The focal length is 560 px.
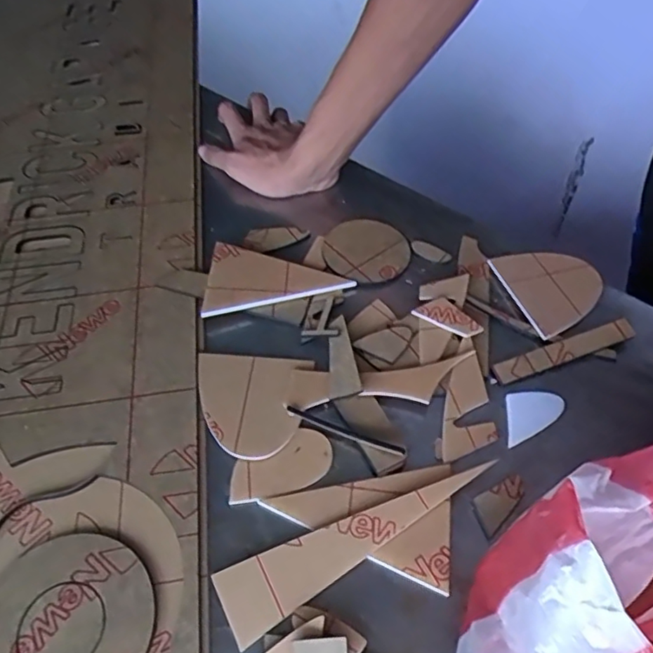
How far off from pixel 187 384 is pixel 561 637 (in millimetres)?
264

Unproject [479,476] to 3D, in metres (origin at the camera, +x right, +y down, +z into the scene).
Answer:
(0.095, 0.092, 0.347)

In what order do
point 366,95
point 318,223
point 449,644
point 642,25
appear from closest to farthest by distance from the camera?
1. point 449,644
2. point 366,95
3. point 318,223
4. point 642,25

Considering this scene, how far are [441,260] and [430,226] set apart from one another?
0.038 meters

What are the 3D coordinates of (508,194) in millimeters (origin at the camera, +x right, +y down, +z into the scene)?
(377, -274, 1171)

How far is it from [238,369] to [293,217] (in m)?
0.172

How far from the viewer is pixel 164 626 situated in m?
0.303

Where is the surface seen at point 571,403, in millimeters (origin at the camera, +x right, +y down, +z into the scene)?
(165, 52, 381)

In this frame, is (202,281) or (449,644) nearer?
(449,644)

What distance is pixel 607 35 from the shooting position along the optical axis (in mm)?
1083

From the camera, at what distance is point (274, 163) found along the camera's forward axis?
49.6cm

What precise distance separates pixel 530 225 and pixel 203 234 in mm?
941

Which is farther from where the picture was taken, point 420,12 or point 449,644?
point 420,12

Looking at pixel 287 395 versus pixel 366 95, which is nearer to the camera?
pixel 287 395

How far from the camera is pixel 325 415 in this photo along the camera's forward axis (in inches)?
15.26

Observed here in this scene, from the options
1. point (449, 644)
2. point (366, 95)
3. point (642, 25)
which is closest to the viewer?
point (449, 644)

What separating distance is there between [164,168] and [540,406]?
395 mm

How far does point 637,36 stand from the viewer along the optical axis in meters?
1.108

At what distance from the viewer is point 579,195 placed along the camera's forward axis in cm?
122.8

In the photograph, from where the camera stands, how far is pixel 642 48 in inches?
44.29

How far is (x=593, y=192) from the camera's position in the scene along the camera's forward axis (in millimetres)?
1235

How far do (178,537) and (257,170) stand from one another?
315 mm

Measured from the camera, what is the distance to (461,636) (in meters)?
0.289
